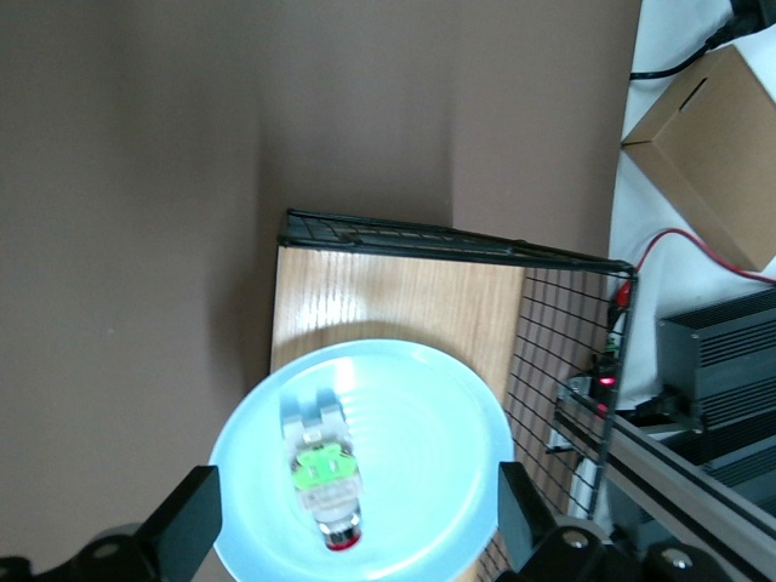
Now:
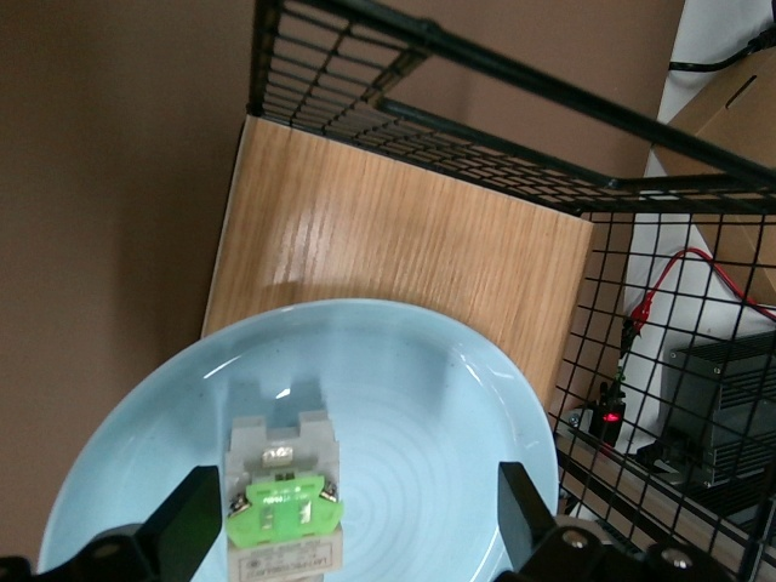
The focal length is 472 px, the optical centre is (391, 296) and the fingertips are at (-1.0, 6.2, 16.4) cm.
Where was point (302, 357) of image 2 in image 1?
[321, 378]
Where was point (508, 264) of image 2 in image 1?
[463, 298]
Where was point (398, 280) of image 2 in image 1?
[388, 319]
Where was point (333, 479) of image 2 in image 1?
[348, 444]
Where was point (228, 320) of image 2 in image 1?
[283, 358]
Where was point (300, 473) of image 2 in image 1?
[326, 444]
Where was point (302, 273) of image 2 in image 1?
[326, 323]
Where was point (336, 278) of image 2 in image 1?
[348, 322]
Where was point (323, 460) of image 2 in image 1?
[339, 434]
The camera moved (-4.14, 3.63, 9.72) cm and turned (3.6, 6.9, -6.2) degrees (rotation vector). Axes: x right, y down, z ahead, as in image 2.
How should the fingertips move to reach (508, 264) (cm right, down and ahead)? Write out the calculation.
Same point in image 1: (463, 298)
Lens distortion: small
Corrected for the turn = (463, 298) rotated by (-3.6, -6.9, 6.2) degrees = (404, 332)
Disparity in x = 404 - 508 = -104 px
Pixels from centre = 404 - 391 = 13 px
Depth = (focal length * move right - pixels from centre * move ahead) / disparity = (472 * (-4.14) - 13 * 9.72) / (-104) = (-1954.08 - 126.36) / (-104) = -2080.44 / (-104) = 20.0 cm
Right of the camera = (x - centre x) * depth / focal length = (508 - 391) * 20.0 / 472 = 5.0 cm
Down from the camera = (y - centre y) * depth / focal length = (264 - 296) * 20.0 / 472 = -1.4 cm
Offset = (right, down, depth) - fingertips = (5.0, -1.4, 20.0) - (-1.0, 6.2, 16.4) = (6.0, -7.6, 3.6) cm
Would the fingertips close on that exact spot? no
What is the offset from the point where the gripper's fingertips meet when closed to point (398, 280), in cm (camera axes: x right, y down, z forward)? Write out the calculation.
Same point in image 1: (388, 319)
Lens distortion: small
Corrected for the turn = (388, 319) rotated by (-3.6, -6.9, 6.2) degrees = (327, 346)
Disparity in x = 327 - 398 = -71 px
Pixels from centre = 327 - 391 = -64 px
Depth = (focal length * move right - pixels from centre * move ahead) / disparity = (472 * (-4.14) - (-64) * 9.72) / (-71) = (-1954.08 - (-622.08)) / (-71) = -1332 / (-71) = 18.8 cm
Right of the camera = (x - centre x) * depth / focal length = (398 - 391) * 18.8 / 472 = 0.3 cm
Down from the camera = (y - centre y) * depth / focal length = (280 - 296) * 18.8 / 472 = -0.6 cm
Offset = (right, down, depth) - fingertips = (0.3, -0.6, 18.8) - (-1.0, 6.2, 16.4) = (1.3, -6.8, 2.4) cm
Would the fingertips close on that exact spot? no
